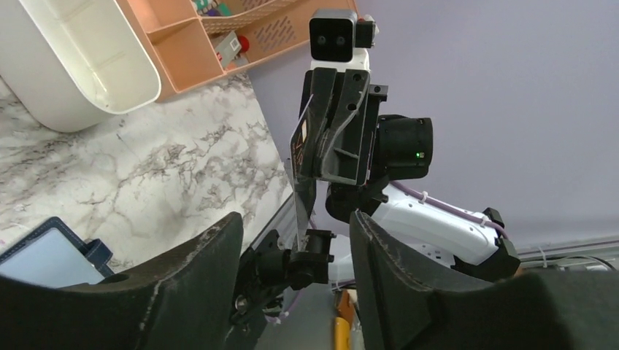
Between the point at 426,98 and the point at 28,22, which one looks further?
the point at 426,98

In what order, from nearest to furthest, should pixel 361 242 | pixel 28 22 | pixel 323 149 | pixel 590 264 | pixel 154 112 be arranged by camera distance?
pixel 361 242
pixel 323 149
pixel 28 22
pixel 154 112
pixel 590 264

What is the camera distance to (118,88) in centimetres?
36.5

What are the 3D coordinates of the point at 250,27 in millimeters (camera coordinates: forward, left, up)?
(638, 127, 308)

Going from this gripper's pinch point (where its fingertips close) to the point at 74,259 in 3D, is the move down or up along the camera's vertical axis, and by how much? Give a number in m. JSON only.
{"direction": "down", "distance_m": 0.056}

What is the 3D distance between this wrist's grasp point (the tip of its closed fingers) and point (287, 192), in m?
0.626

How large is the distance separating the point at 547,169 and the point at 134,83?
2.561ft

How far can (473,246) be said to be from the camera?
1.385 ft

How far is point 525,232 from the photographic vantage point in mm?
740

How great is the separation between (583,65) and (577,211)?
1.033 feet

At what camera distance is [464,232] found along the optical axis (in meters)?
0.417

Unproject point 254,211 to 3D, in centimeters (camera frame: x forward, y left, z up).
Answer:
(62.0, 11.4, -6.3)

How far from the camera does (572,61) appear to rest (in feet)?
1.929

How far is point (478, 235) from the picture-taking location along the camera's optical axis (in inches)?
16.41

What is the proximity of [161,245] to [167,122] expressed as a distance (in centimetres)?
18.0

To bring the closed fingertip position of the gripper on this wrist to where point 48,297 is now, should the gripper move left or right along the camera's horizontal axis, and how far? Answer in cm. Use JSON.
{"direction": "left", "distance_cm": 2.6}

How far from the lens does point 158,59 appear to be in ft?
1.383

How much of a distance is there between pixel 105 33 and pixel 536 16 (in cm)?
69.6

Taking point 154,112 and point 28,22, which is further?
point 154,112

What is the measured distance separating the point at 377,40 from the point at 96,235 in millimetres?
602

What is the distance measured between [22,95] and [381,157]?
1.165 feet

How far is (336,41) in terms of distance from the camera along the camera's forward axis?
294mm

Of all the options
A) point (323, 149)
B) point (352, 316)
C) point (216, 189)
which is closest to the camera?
point (323, 149)

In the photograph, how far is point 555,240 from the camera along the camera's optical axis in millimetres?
729

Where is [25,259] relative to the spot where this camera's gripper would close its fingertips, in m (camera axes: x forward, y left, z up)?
(0.109, 0.230, -0.048)

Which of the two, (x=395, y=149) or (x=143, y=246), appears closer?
(x=395, y=149)

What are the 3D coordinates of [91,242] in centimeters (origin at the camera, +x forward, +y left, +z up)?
(32.0, 22.6, -6.5)
